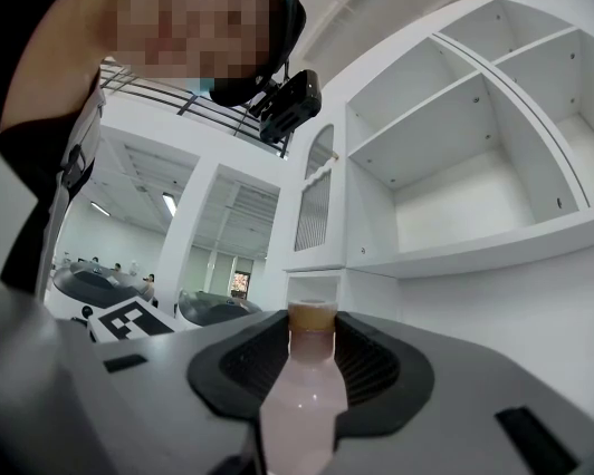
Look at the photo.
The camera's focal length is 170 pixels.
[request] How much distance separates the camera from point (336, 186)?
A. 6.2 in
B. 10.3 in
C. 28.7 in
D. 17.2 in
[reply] D
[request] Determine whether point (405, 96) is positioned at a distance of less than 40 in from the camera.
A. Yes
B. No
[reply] A
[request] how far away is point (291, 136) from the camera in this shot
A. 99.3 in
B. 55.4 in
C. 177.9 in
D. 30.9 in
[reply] A
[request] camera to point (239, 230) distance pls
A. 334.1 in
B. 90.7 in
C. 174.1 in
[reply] C
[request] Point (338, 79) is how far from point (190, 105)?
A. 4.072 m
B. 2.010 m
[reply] B
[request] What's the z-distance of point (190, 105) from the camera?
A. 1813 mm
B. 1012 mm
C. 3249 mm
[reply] A
